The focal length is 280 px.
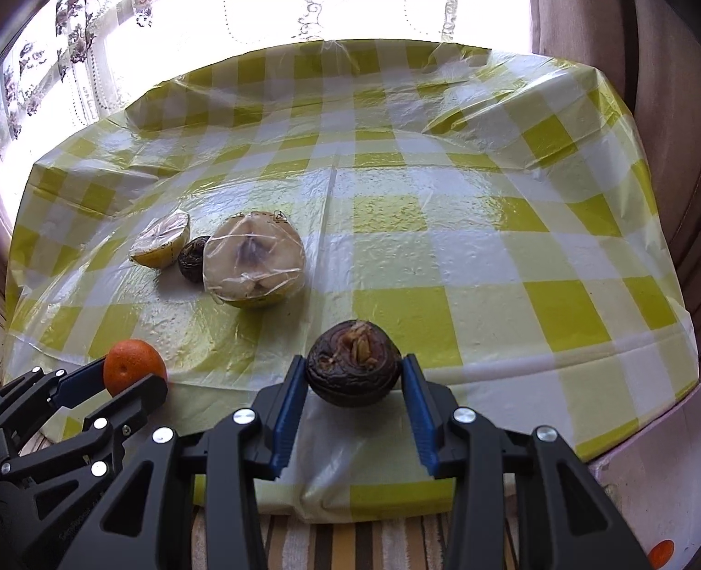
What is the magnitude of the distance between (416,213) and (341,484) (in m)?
0.199

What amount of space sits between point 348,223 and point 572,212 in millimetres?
229

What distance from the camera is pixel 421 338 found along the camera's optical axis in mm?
145

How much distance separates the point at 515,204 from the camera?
0.739 ft

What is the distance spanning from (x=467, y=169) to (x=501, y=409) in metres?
0.257

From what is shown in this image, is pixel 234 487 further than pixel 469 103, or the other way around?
pixel 469 103

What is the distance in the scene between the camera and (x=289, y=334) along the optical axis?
15.5 cm

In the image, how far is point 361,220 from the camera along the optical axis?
22.0 cm

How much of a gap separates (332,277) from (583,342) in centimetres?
16.8

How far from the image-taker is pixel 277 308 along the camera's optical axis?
16.8cm

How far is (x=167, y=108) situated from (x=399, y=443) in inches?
26.10

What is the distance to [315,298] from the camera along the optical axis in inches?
6.72

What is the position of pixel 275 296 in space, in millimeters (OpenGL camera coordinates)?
(-41, -6, -151)

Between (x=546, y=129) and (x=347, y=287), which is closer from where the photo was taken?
(x=347, y=287)

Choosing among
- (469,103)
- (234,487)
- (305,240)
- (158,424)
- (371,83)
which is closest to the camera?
(234,487)

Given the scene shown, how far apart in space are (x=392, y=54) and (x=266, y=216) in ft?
1.600

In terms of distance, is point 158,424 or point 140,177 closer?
point 158,424

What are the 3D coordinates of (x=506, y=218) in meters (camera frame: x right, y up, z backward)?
(0.133, 0.058, -0.211)

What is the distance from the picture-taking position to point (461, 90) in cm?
35.5

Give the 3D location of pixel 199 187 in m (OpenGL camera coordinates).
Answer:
(-0.197, 0.128, -0.317)

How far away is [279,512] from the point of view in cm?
9.4

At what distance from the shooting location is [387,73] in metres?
0.425

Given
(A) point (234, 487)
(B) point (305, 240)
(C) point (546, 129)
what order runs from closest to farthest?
(A) point (234, 487)
(B) point (305, 240)
(C) point (546, 129)
